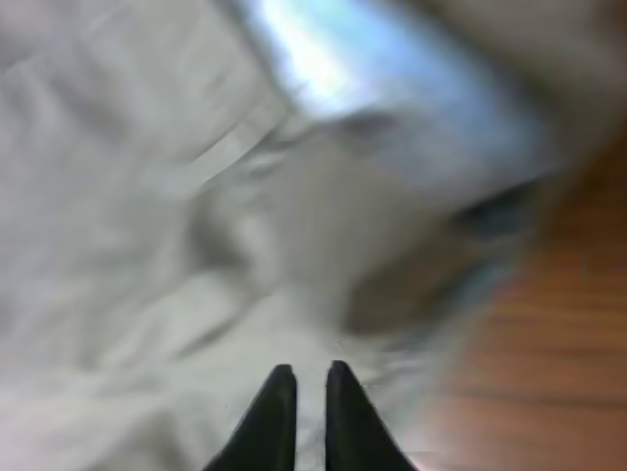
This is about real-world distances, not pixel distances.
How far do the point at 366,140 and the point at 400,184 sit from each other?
0.075 feet

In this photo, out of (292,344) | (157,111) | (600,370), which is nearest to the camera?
(600,370)

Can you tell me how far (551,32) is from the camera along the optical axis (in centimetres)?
16.1

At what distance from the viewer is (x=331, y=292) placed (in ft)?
0.602

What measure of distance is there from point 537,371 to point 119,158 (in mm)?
203

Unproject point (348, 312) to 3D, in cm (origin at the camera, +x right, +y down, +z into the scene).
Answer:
(1.4, 3.1, 18.1)

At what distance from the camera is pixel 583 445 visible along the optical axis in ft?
0.505

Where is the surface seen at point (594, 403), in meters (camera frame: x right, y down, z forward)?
(0.096, 0.058, 0.153)

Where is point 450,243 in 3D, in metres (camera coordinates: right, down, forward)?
(0.052, 0.003, 0.170)

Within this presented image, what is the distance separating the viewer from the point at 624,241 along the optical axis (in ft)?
0.498

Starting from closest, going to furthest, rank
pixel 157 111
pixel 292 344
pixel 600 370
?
1. pixel 600 370
2. pixel 292 344
3. pixel 157 111

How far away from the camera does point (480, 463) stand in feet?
0.538

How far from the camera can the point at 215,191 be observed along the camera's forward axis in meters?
0.202

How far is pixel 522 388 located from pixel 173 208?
0.162 m

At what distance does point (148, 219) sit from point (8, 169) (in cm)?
9.6

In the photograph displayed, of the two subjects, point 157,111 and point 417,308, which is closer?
point 417,308

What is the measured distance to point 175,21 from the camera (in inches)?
8.30

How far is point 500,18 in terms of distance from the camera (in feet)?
0.545

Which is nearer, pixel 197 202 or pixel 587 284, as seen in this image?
pixel 587 284

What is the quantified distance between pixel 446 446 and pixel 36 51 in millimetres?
275

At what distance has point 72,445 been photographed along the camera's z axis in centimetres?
22.2

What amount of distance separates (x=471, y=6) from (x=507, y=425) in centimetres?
15.6

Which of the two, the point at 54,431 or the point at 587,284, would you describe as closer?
the point at 587,284
